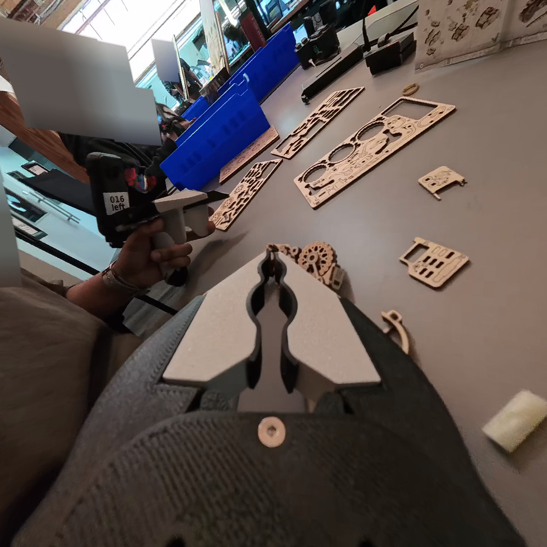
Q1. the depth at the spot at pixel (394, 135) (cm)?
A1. Estimated at 25.9 centimeters.

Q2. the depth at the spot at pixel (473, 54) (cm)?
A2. Estimated at 24.9 centimeters.

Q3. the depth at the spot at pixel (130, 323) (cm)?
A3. Estimated at 239.5 centimeters.

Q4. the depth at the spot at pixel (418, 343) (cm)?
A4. Estimated at 13.5 centimeters.

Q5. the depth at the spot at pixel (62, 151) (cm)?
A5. Estimated at 152.3 centimeters.

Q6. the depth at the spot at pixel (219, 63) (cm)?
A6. Estimated at 110.9 centimeters.

